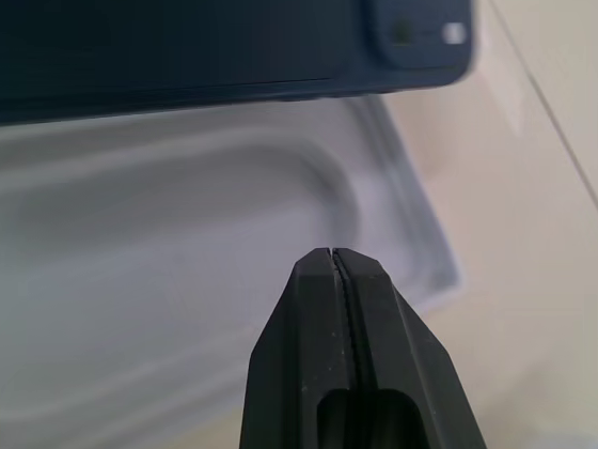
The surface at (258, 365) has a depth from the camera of 65 millimeters.
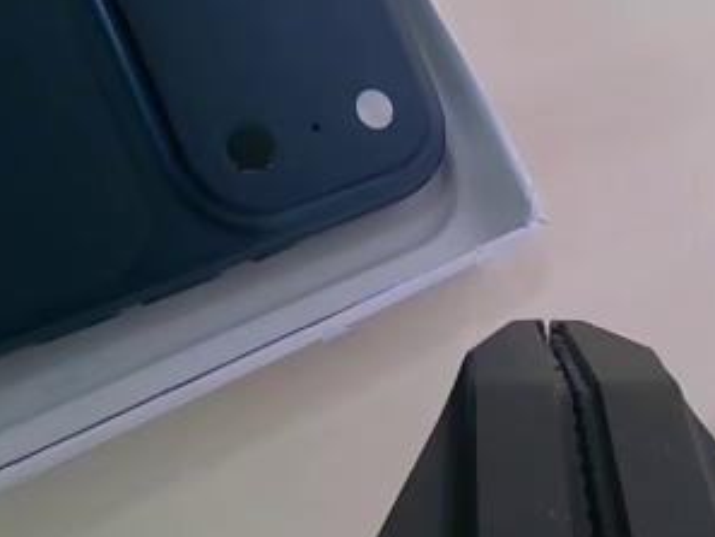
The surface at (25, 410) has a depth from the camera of 135 millimeters.
